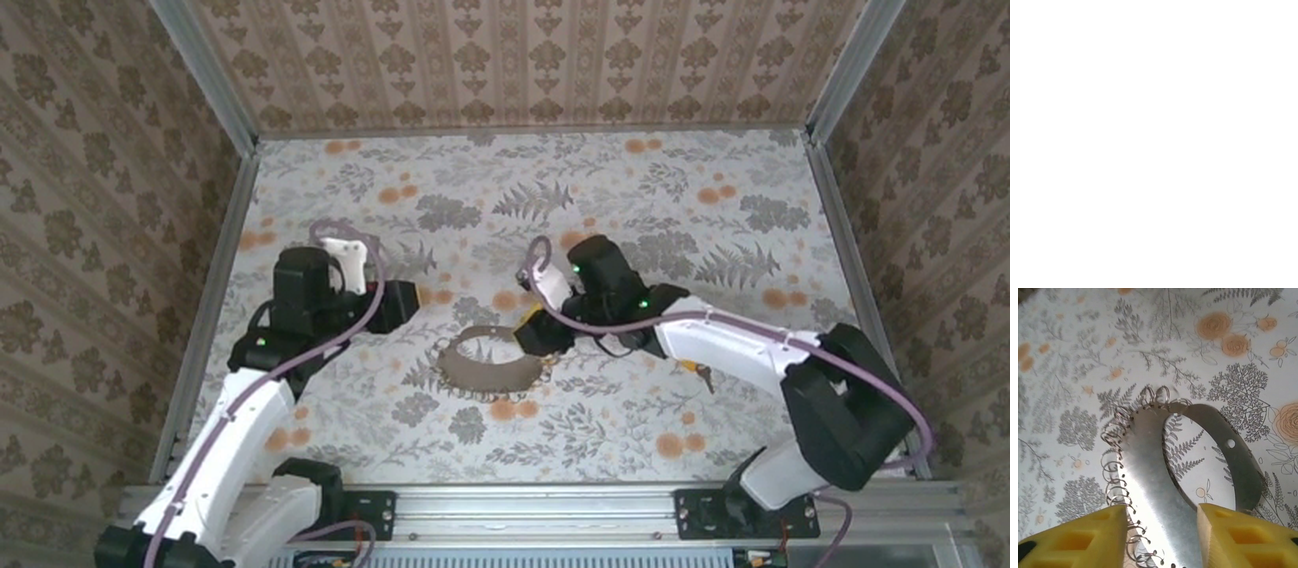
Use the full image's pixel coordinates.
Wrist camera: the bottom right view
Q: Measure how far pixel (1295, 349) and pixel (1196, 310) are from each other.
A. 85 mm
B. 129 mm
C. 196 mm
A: B.
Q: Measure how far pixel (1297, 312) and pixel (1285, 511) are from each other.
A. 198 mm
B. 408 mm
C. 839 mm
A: A.
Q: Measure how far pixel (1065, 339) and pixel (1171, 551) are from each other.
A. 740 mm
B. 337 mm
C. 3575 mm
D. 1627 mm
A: B.
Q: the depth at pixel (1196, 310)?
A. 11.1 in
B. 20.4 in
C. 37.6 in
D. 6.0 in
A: A.
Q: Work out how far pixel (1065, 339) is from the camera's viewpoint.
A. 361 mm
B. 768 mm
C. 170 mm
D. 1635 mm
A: A.
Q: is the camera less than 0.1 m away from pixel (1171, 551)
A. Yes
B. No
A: B.
